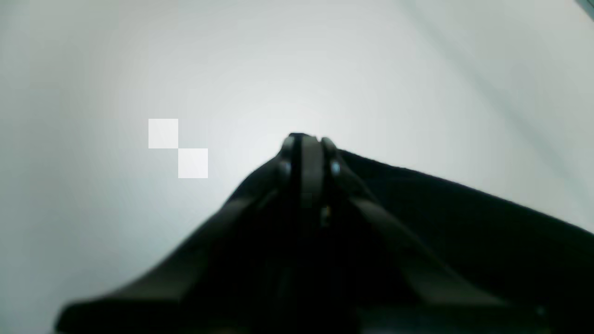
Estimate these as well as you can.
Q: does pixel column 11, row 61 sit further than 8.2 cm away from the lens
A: Yes
